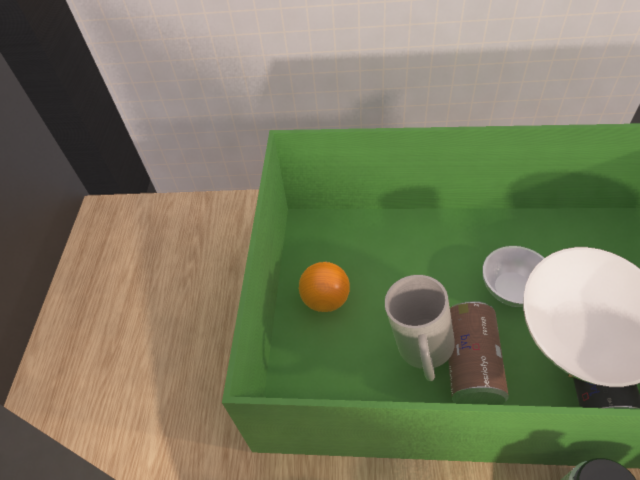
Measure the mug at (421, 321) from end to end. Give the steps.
True size ~ 11.7 cm
Opposite edges: (408, 276), (435, 366)
Size in the image = sqrt((435 - 408)**2 + (366 - 276)**2) = 94 px
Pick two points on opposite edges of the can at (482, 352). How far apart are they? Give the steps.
True size ~ 6.1 cm
Opposite edges: (451, 355), (501, 351)
Size in the image = sqrt((501 - 451)**2 + (355 - 351)**2) = 50 px
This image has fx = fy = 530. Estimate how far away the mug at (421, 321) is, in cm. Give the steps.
Depth = focal length * true size / size in the image = 530 * 11.7 / 94 = 66.0 cm
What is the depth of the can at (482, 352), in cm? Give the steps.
Depth = focal length * true size / size in the image = 530 * 6.1 / 50 = 64.7 cm
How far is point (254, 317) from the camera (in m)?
0.640
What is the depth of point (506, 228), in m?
0.834
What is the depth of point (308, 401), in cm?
51.8
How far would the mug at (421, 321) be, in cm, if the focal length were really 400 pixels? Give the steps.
Depth = focal length * true size / size in the image = 400 * 11.7 / 94 = 49.8 cm
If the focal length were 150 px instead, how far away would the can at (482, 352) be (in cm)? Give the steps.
Depth = focal length * true size / size in the image = 150 * 6.1 / 50 = 18.3 cm
